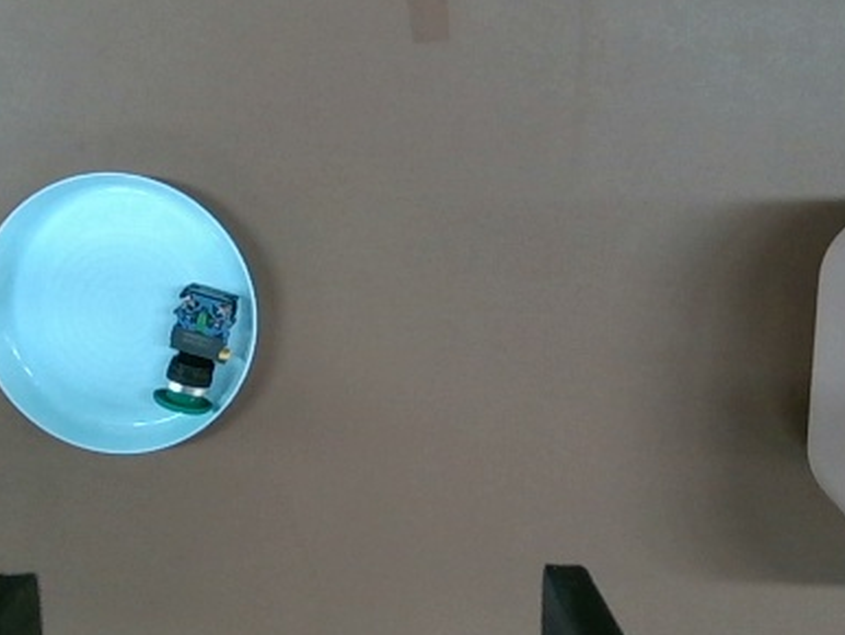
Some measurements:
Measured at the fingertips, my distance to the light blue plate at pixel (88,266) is 42.9 centimeters.
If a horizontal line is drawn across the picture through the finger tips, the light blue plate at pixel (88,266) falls above it.
